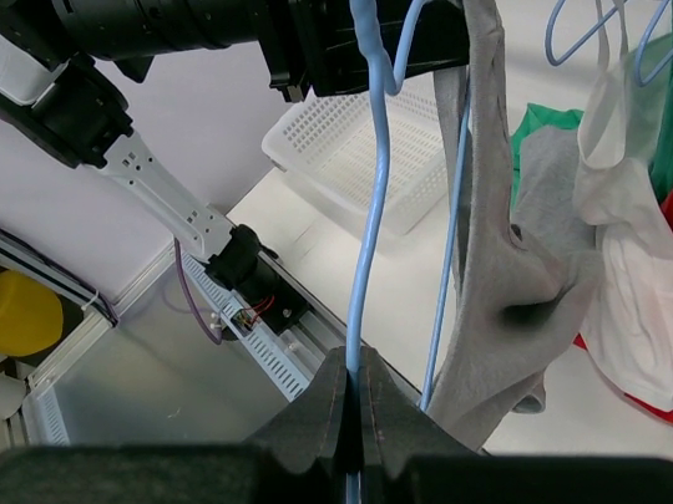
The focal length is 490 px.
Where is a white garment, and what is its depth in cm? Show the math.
Location: (634, 324)
Edge pixels: (620, 60), (640, 398)
Apparent span = sqrt((640 - 620)^2 + (398 - 60)^2) = 339 px
True span: about 29.8 cm
Distance = focal length * true span / apparent span = 490 * 29.8 / 339 = 43.1 cm
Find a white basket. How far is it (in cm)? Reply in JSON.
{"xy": [322, 143], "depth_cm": 89.8}
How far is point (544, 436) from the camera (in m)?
0.512
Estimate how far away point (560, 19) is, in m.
0.831
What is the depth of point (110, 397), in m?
0.844
